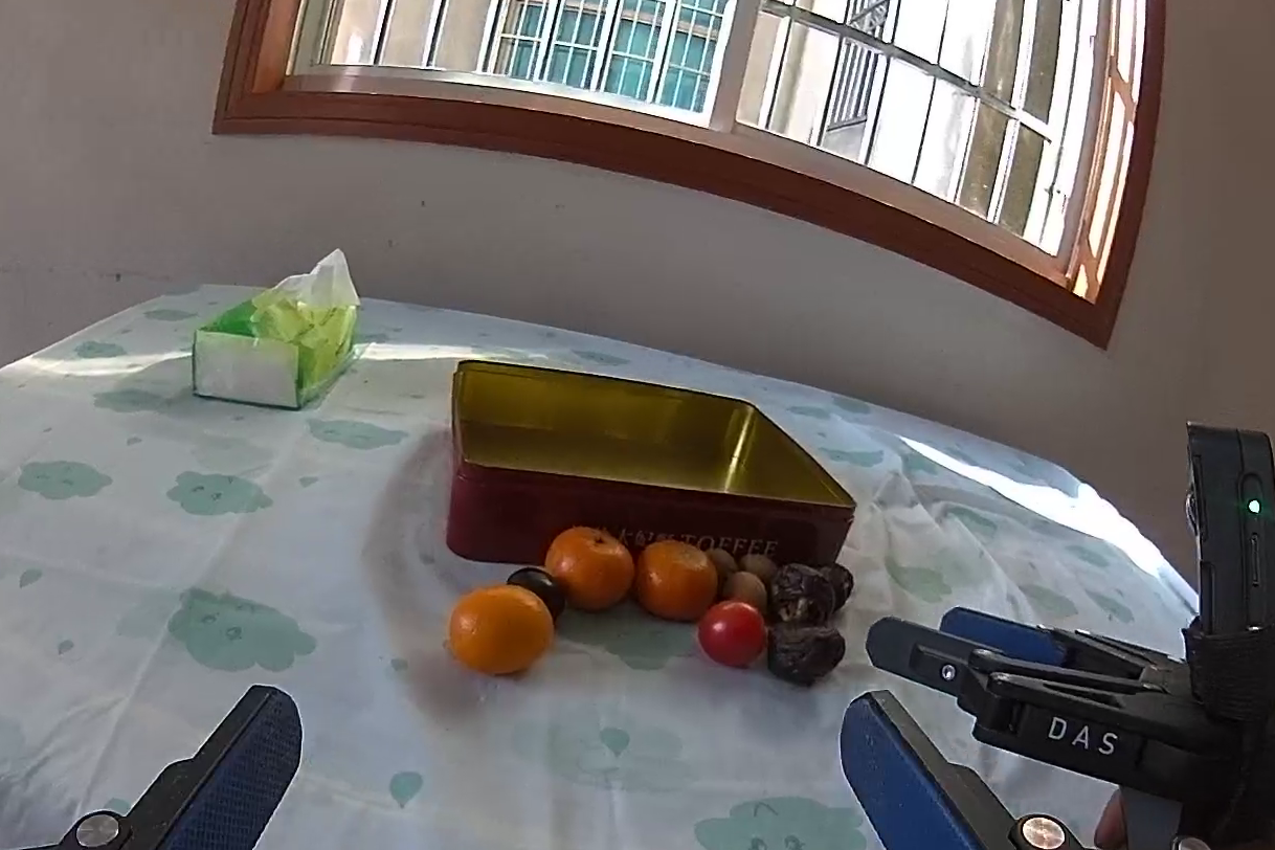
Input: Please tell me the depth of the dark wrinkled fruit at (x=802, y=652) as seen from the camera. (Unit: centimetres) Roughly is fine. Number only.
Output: 27
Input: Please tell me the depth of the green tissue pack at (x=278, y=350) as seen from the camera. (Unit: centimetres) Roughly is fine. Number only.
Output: 42
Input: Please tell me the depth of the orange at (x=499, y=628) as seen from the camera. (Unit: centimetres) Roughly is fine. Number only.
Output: 24
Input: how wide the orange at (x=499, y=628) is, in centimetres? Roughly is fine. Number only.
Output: 4
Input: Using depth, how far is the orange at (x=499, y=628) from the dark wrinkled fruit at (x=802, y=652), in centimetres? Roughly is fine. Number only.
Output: 14
